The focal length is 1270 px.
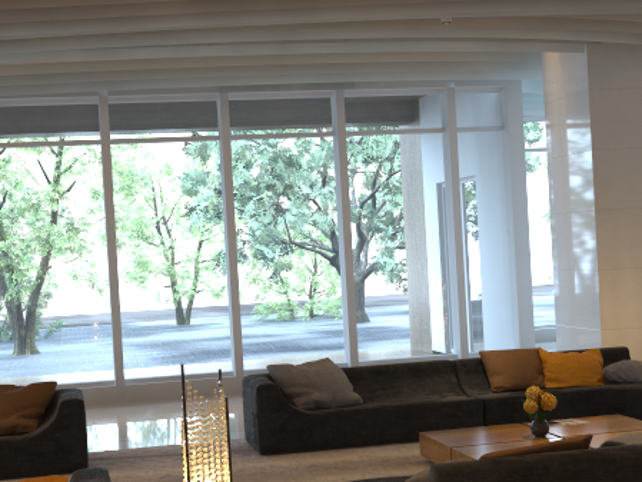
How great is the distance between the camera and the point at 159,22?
1039 cm

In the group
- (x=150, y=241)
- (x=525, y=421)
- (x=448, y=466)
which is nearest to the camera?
(x=448, y=466)

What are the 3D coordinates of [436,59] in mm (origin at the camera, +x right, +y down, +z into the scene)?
(1304, -2039, 14273)

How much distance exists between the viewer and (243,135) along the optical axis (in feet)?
49.2

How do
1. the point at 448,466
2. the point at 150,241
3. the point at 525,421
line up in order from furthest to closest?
the point at 150,241 → the point at 525,421 → the point at 448,466

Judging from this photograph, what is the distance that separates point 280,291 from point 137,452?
15.7ft

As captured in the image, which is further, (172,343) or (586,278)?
(172,343)

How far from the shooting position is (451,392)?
35.6 ft

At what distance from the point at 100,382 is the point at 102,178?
2.36 meters

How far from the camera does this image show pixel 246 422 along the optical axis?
34.8 ft

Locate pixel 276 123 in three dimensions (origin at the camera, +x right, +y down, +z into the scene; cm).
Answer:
(-52, -139, 1515)

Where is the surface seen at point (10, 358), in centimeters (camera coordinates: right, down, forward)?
(-352, 134, 1450)

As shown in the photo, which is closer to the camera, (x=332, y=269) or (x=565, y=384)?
(x=565, y=384)

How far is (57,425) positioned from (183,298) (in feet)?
17.3

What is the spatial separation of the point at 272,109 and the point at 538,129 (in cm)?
621

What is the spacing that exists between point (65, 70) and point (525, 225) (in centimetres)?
578

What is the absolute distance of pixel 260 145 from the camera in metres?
15.1

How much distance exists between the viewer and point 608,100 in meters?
13.1

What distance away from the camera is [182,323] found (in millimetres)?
14888

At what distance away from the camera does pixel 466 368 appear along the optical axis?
11.1m

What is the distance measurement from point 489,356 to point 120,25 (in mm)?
4206

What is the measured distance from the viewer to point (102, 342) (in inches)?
579

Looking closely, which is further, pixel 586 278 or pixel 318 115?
pixel 318 115
